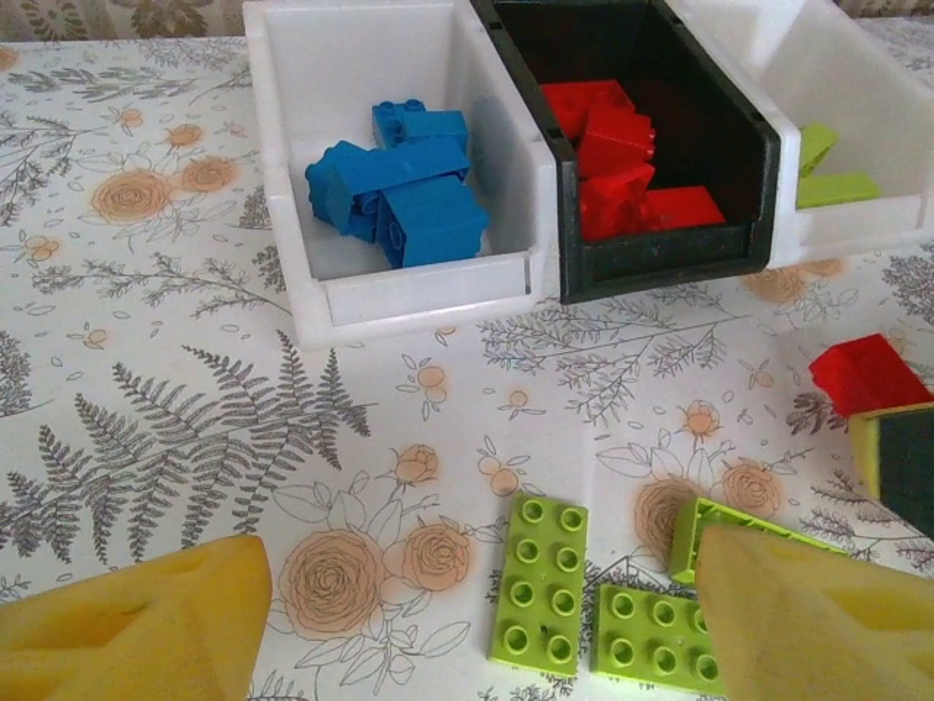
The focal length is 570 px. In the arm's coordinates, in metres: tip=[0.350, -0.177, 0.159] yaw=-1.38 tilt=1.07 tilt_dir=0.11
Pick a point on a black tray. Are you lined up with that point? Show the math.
Black tray: pixel (657, 270)
Spot straight below the gripper: (431, 664)
Gap right in the picture ≈ 0.104 m
Gap up in the picture ≈ 0.169 m
Picture right, in the arm's axes = (cos(yaw), sin(yaw)) = (cos(-1.38), sin(-1.38)) = (0.190, -0.982)
Picture up, in the arm's axes = (-sin(yaw), cos(yaw)) = (0.982, 0.190)
Move = gap right × picture right + gap up × picture up = 0.104 × (0.190, -0.982) + 0.169 × (0.982, 0.190) = (0.186, -0.070) m
Target = tip + move = (0.350, -0.177) + (0.186, -0.070) = (0.536, -0.247) m
Length of the move = √(0.186² + (-0.070)²) = 0.199 m
Lined up (within 0.02 m)? 0.199 ≥ 0.02, so no
